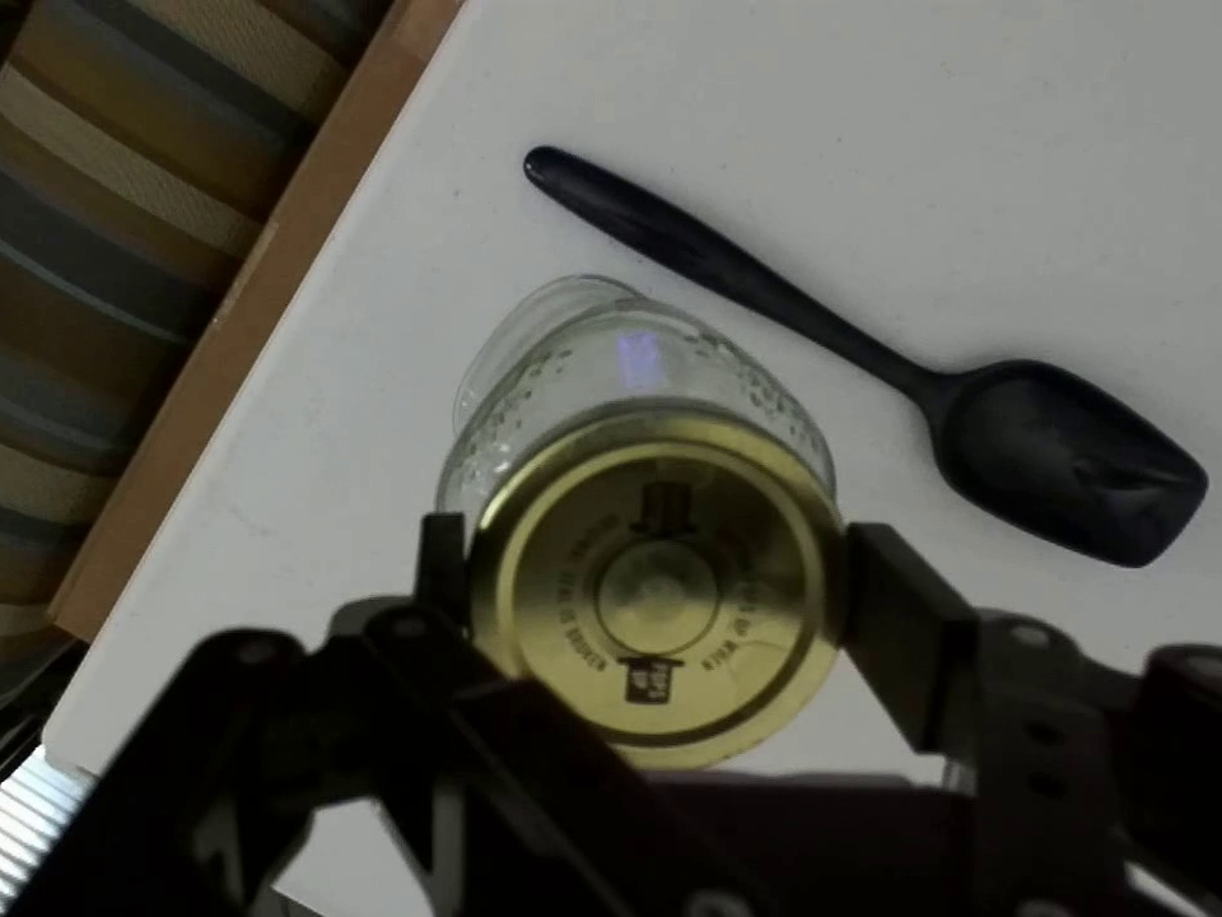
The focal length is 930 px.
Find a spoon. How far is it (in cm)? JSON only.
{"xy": [1060, 462], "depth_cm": 31.6}
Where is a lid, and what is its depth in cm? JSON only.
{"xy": [660, 533], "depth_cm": 15.3}
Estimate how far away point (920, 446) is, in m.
0.340
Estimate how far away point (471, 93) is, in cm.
31.2
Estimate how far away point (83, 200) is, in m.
0.356
